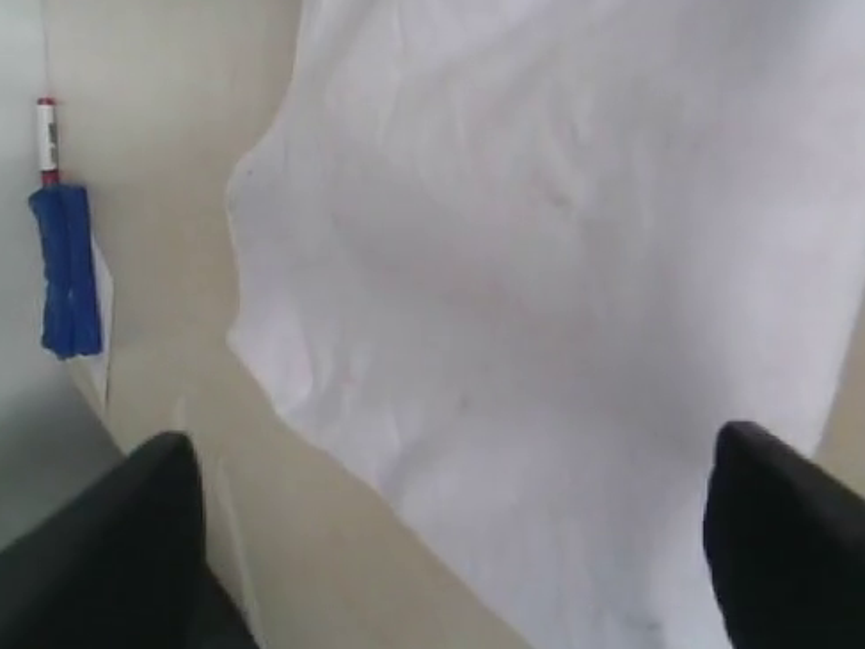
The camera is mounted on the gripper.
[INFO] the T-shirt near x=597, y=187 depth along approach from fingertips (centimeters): 13.3
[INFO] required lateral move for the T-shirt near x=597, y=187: right
